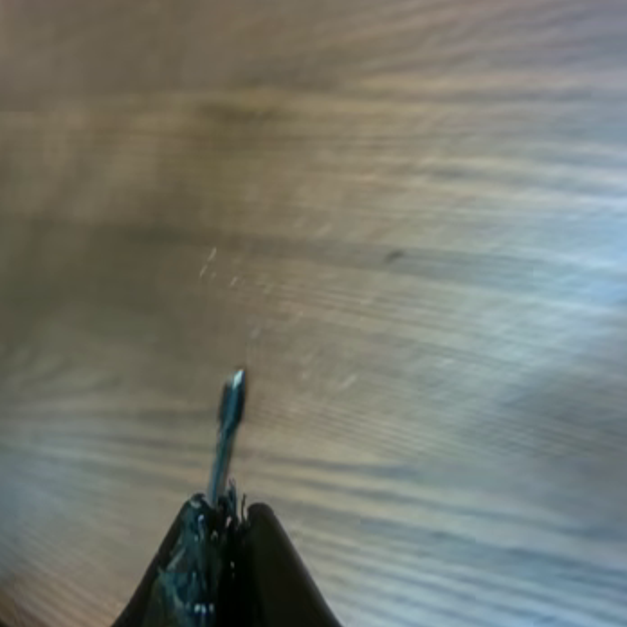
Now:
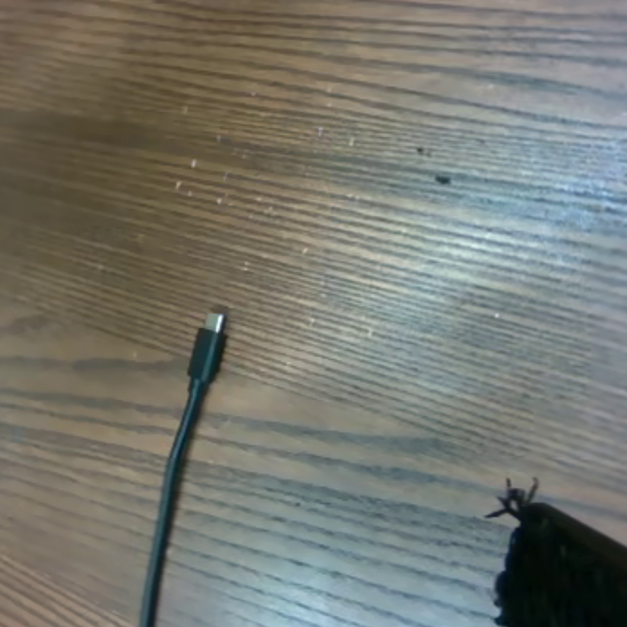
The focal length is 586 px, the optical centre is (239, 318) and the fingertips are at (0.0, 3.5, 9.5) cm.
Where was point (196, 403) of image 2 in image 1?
[226, 443]
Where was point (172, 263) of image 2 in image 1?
[203, 333]
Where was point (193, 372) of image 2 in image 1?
[222, 418]
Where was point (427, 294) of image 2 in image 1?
[391, 349]
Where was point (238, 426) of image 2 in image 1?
[259, 460]
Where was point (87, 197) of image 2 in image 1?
[141, 283]
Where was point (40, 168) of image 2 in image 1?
[106, 262]
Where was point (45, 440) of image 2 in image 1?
[124, 475]
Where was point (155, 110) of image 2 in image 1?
[182, 213]
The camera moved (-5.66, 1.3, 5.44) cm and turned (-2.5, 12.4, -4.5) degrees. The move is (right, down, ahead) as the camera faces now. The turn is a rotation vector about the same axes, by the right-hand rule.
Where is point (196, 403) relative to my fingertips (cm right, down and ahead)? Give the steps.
Same point in image 1: (226, 443)
Lens distortion: small
Corrected for the turn = (226, 443) rotated by (2.5, -12.4, 4.5) degrees = (88, 413)
Disparity in x = 88 - 196 = -108 px
Pixels from centre = 88 - 239 = -151 px
Depth = (focal length * move right - pixels from centre * move ahead) / disparity = (586 * (-5.66) - (-151) * 5.44) / (-108) = (-3316.76 - (-821.44)) / (-108) = -2495.32 / (-108) = 23.1 cm
Right of the camera = (x - centre x) * depth / focal length = (196 - 239) * 23.1 / 586 = -1.7 cm
Down from the camera = (y - centre y) * depth / focal length = (403 - 318) * 23.1 / 586 = 3.4 cm
Offset = (right, down, depth) - fingertips = (-1.7, 3.4, 23.1) - (0.0, 3.5, 9.5) = (-1.7, -0.1, 13.6) cm
Is that point where the fingertips would close? no
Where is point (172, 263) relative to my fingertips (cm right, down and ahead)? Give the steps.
Same point in image 1: (203, 333)
Lens distortion: small
Corrected for the turn = (203, 333) rotated by (2.5, -12.4, 4.5) degrees = (72, 299)
Disparity in x = 72 - 172 = -100 px
Pixels from centre = 72 - 239 = -167 px
Depth = (focal length * move right - pixels from centre * move ahead) / disparity = (586 * (-5.66) - (-167) * 5.44) / (-100) = (-3316.76 - (-908.48)) / (-100) = -2408.28 / (-100) = 24.1 cm
Right of the camera = (x - centre x) * depth / focal length = (172 - 239) * 24.1 / 586 = -2.8 cm
Down from the camera = (y - centre y) * depth / focal length = (263 - 318) * 24.1 / 586 = -2.3 cm
Offset = (right, down, depth) - fingertips = (-2.8, -2.3, 24.1) - (0.0, 3.5, 9.5) = (-2.8, -5.8, 14.6) cm
Is that point where the fingertips would close? no
